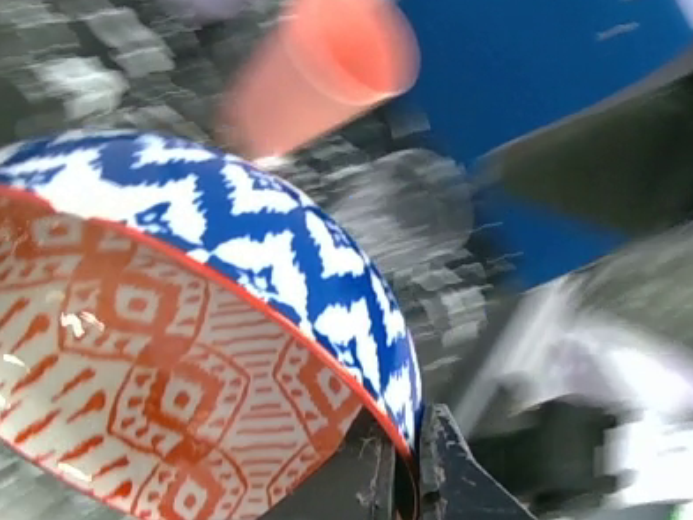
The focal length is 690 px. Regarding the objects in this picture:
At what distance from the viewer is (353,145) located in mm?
611

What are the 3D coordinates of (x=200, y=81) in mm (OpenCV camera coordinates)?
(-107, -132, 540)

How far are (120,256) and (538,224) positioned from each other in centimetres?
57.7

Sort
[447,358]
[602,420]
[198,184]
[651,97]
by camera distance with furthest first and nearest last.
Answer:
[447,358] → [602,420] → [651,97] → [198,184]

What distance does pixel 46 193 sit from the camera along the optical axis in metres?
0.10

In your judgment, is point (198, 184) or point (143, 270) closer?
point (198, 184)

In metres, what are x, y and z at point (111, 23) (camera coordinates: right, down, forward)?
(-0.161, -0.163, 0.512)

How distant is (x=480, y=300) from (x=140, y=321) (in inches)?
20.03

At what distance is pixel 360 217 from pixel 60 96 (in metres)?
0.24

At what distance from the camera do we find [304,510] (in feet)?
0.27

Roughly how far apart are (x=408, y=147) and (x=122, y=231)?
57.2 centimetres

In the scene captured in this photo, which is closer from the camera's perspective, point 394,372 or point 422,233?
point 394,372

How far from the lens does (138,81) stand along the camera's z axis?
511mm

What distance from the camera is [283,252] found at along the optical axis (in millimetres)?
106

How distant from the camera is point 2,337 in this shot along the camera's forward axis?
0.17 m

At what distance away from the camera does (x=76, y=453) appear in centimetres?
17.5

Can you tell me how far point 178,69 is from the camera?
0.53 m

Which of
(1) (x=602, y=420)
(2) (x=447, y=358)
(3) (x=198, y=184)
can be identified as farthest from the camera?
(2) (x=447, y=358)

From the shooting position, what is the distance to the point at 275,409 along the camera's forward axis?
0.548 feet

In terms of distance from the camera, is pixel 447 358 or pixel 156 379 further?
pixel 447 358

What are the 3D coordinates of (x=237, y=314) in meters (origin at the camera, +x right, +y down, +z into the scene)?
(-0.026, 0.013, 0.167)

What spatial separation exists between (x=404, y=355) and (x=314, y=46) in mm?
407

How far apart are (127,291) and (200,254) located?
81 millimetres
